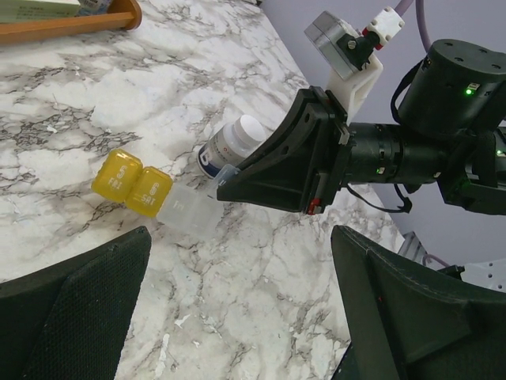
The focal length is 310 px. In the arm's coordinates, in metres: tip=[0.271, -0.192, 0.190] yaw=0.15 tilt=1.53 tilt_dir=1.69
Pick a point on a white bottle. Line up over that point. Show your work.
White bottle: pixel (239, 138)
Spot straight below the gripper: (111, 315)
Gap right in the picture ≈ 0.069 m
Gap up in the picture ≈ 0.193 m
Picture right, in the arm's axes = (cos(yaw), sin(yaw)) = (cos(0.15), sin(0.15)) = (0.989, 0.149)
Picture up, in the arm's axes = (-sin(yaw), cos(yaw)) = (-0.149, 0.989)
Move = gap right · picture right + gap up · picture up = 0.069 · (0.989, 0.149) + 0.193 · (-0.149, 0.989) = (0.039, 0.201) m
New position = tip + move = (0.271, -0.192) + (0.039, 0.201) = (0.310, 0.009) m
Distance to move = √(0.039² + 0.201²) = 0.205 m
Lined up to begin with (within 0.02 m)? 0.205 ≥ 0.02, so no
